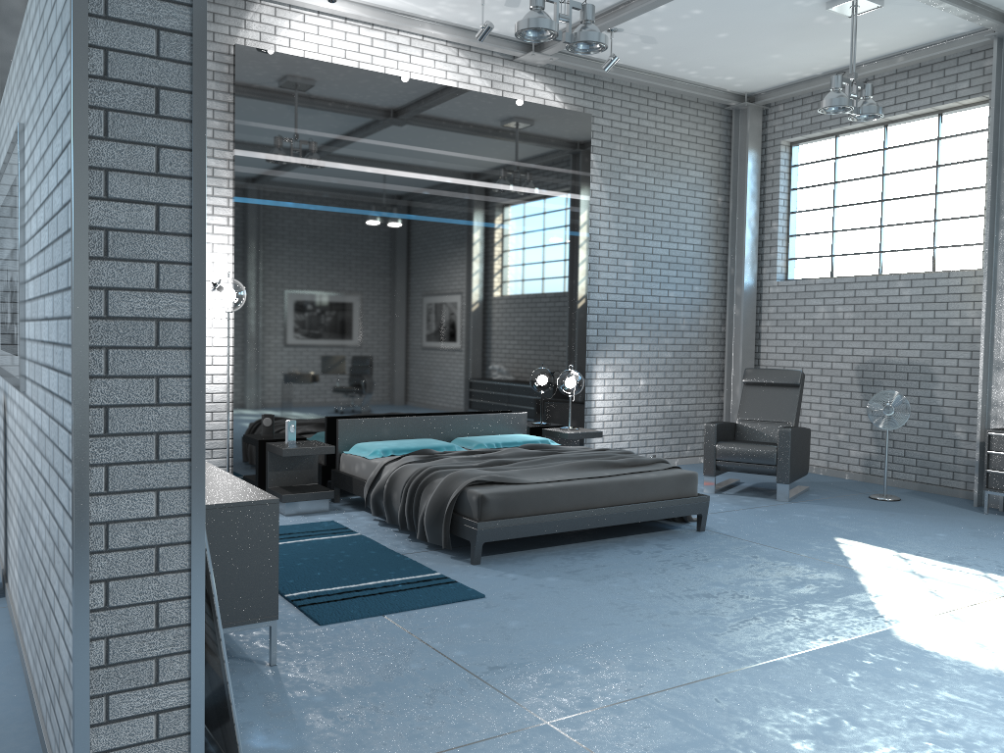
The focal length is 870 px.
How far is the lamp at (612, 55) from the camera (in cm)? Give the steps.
Edge pixels: (615, 27), (609, 71)
True size ≈ 37.9 cm
Size in the image = sqrt((615 - 609)^2 + (71 - 27)^2) = 44 px
Depth = focal length * true size / size in the image = 870 * 37.9 / 44 = 749.4 cm
